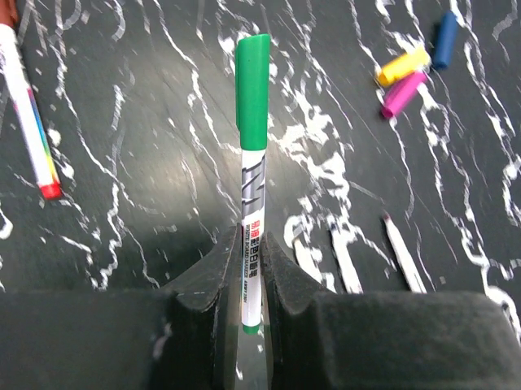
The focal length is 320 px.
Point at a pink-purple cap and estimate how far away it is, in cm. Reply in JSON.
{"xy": [404, 89], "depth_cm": 23.3}
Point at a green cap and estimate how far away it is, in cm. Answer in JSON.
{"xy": [252, 52], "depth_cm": 10.9}
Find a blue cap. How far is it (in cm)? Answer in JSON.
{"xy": [449, 23], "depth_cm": 24.4}
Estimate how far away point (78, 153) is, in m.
0.193
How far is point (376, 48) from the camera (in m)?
0.241
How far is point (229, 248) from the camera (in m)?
0.119
